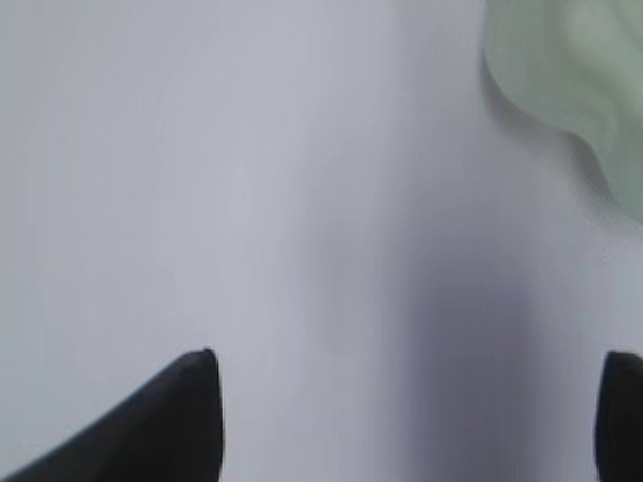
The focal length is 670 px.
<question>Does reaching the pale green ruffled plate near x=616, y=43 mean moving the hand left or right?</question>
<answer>right</answer>
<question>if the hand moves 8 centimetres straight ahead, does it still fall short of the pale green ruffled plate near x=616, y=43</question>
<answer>Yes.</answer>
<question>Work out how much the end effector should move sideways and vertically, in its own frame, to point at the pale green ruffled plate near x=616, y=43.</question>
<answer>Right 8.5 centimetres, then up 4.2 centimetres.</answer>
